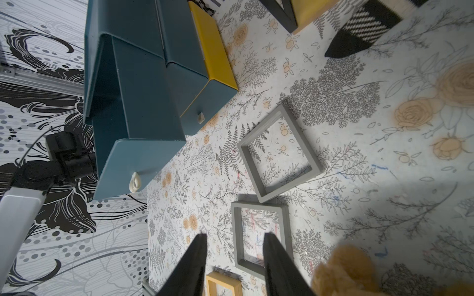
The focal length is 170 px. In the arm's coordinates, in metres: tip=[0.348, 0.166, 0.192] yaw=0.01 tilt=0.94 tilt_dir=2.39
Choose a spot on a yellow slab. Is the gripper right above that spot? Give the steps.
Yellow slab: pixel (218, 66)
Spot straight below the gripper: (330, 202)
Offset right in the image ≈ -0.162 m
Offset up in the image ≈ 0.222 m
Image right, in the arm's axes = (cos(yaw), sin(yaw)) = (cos(0.01), sin(0.01)) = (1.000, 0.010)
Image up, in the arm's axes = (-sin(yaw), cos(yaw)) = (-0.010, 1.000)
Move = offset right · image right + offset up · image up = -0.162 · (1.000, 0.010) + 0.222 · (-0.010, 1.000) = (-0.164, 0.220) m
Goal = tip + move = (0.348, 0.166) + (-0.164, 0.220) = (0.184, 0.386) m
Distance to move = √((-0.164)² + 0.220²) = 0.274 m
Lined up (within 0.02 m)? 0.274 ≥ 0.02, so no
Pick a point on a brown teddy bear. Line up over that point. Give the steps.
Brown teddy bear: pixel (344, 276)
Spot straight below the gripper: (330, 202)
Offset right in the image ≈ 0.025 m
Offset up in the image ≈ -0.051 m
Image right, in the arm's axes = (cos(yaw), sin(yaw)) = (cos(0.01), sin(0.01)) = (1.000, 0.010)
Image up, in the arm's axes = (-sin(yaw), cos(yaw)) = (-0.010, 1.000)
Move = offset right · image right + offset up · image up = 0.025 · (1.000, 0.010) + (-0.051) · (-0.010, 1.000) = (0.026, -0.051) m
Goal = tip + move = (0.348, 0.166) + (0.026, -0.051) = (0.374, 0.115) m
Distance to move = √(0.026² + (-0.051)²) = 0.057 m
Already lined up (within 0.02 m)? 0.057 ≥ 0.02, so no
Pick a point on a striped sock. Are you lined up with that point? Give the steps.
Striped sock: pixel (376, 17)
Spot straight below the gripper: (330, 202)
Offset right in the image ≈ 0.064 m
Offset up in the image ≈ 0.184 m
Image right, in the arm's axes = (cos(yaw), sin(yaw)) = (cos(0.01), sin(0.01)) = (1.000, 0.010)
Image up, in the arm's axes = (-sin(yaw), cos(yaw)) = (-0.010, 1.000)
Move = offset right · image right + offset up · image up = 0.064 · (1.000, 0.010) + 0.184 · (-0.010, 1.000) = (0.062, 0.185) m
Goal = tip + move = (0.348, 0.166) + (0.062, 0.185) = (0.410, 0.351) m
Distance to move = √(0.062² + 0.185²) = 0.195 m
Lined up (within 0.02 m)? 0.195 ≥ 0.02, so no
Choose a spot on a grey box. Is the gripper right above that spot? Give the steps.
Grey box: pixel (280, 112)
Spot straight below the gripper: (330, 202)
Offset right in the image ≈ -0.057 m
Offset up in the image ≈ 0.122 m
Image right, in the arm's axes = (cos(yaw), sin(yaw)) = (cos(0.01), sin(0.01)) = (1.000, 0.010)
Image up, in the arm's axes = (-sin(yaw), cos(yaw)) = (-0.010, 1.000)
Move = offset right · image right + offset up · image up = -0.057 · (1.000, 0.010) + 0.122 · (-0.010, 1.000) = (-0.058, 0.121) m
Goal = tip + move = (0.348, 0.166) + (-0.058, 0.121) = (0.290, 0.287) m
Distance to move = √((-0.058)² + 0.121²) = 0.134 m
Lined up (within 0.02 m)? 0.134 ≥ 0.02, so no
